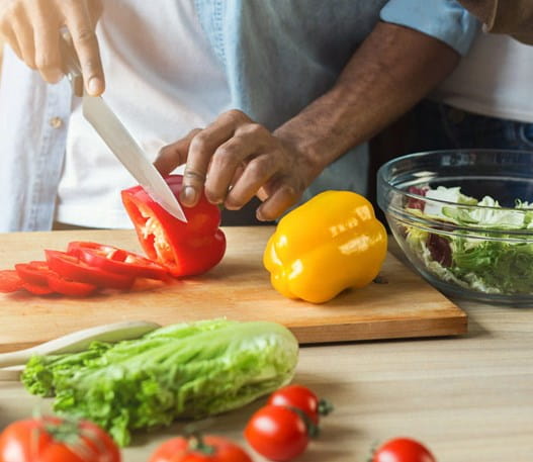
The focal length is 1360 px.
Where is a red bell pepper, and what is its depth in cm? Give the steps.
Pixel: (175, 233)
Endpoints: (121, 193), (219, 260)
Size in the image = sqrt((219 - 121)^2 + (260 - 193)^2) = 119 px
Physical size ≈ 10.2 cm
Depth = focal length * physical size / size in the image = 1360 * 10.2 / 119 = 116.6 cm
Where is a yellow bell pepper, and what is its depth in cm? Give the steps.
Pixel: (326, 247)
Endpoints: (270, 279), (376, 218)
Size in the image = sqrt((376 - 270)^2 + (279 - 218)^2) = 122 px
Physical size ≈ 10.0 cm
Depth = focal length * physical size / size in the image = 1360 * 10.0 / 122 = 111.5 cm
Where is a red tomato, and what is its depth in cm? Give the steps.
Pixel: (199, 451)
Endpoints: (154, 452), (249, 456)
Size in the image = sqrt((249 - 154)^2 + (456 - 452)^2) = 95 px
Physical size ≈ 5.6 cm
Depth = focal length * physical size / size in the image = 1360 * 5.6 / 95 = 80.2 cm
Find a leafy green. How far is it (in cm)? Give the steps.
Pixel: (166, 374)
Endpoints: (30, 392), (297, 354)
Size in the image = sqrt((297 - 30)^2 + (392 - 354)^2) = 270 px
Physical size ≈ 18.1 cm
Depth = focal length * physical size / size in the image = 1360 * 18.1 / 270 = 91.2 cm
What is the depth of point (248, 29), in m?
1.331
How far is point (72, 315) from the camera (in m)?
1.070
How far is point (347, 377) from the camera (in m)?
0.991
